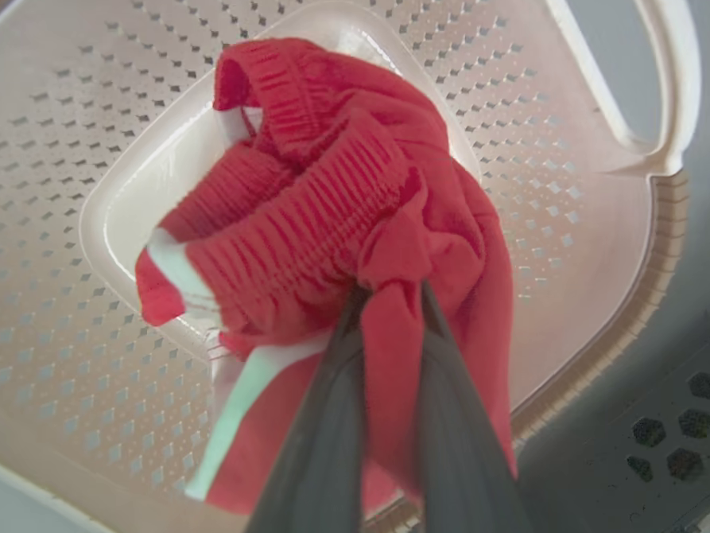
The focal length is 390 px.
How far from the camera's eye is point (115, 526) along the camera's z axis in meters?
0.185

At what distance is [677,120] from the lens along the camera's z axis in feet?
0.450

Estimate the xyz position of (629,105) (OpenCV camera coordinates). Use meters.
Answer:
(0.210, -0.124, 0.276)

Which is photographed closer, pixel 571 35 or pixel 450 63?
pixel 571 35

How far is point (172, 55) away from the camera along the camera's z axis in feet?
0.577

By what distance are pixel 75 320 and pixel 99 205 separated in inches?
2.54

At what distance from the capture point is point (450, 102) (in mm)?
259

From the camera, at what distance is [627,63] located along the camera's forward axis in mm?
268

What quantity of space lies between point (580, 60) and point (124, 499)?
0.292m

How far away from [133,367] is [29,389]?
52 millimetres

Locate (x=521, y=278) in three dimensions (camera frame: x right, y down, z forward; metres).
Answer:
(0.107, 0.008, 0.245)

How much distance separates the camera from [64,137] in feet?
0.578

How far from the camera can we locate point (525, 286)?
0.240 meters

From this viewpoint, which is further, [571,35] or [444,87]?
[444,87]

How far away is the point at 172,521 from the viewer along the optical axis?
0.200 m

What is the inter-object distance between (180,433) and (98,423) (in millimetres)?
44

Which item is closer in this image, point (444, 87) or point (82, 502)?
point (82, 502)

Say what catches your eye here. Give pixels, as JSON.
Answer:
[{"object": "clothes", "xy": [338, 188]}]
